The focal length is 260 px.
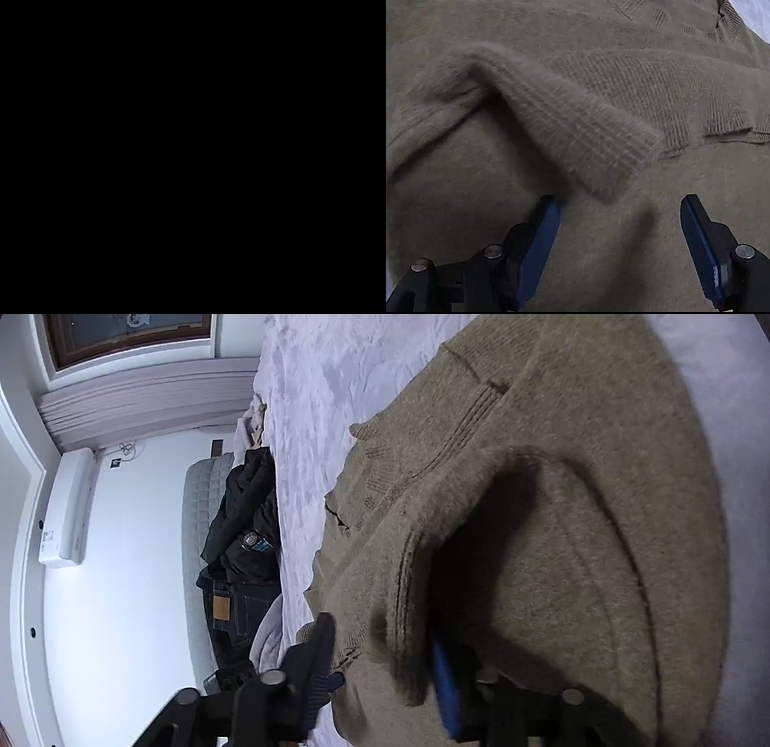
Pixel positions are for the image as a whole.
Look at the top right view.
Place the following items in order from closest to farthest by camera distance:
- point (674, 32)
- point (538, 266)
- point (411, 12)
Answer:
point (538, 266), point (411, 12), point (674, 32)

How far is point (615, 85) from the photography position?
141 millimetres

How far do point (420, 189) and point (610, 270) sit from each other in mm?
111

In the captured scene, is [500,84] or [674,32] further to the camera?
[674,32]

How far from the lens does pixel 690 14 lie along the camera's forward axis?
197 millimetres

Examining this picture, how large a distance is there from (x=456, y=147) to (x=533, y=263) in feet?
0.234

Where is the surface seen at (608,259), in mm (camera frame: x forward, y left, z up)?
(141, -15, -59)

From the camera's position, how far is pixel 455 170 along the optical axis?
12.2 centimetres

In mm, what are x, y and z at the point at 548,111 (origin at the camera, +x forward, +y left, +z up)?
(107, 12, 18)

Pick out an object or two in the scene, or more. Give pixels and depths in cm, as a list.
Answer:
- olive-brown knit sweater (541,40): 14.3 cm

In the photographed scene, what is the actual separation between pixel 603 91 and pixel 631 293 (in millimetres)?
119

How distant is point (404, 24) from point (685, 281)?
0.234 m

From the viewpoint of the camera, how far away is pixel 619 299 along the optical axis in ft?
0.455

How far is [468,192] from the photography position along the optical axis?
0.403ft

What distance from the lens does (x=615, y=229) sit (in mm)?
146

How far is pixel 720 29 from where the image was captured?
0.212m

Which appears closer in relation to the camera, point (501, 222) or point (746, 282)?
point (746, 282)

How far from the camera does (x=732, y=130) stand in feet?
0.610
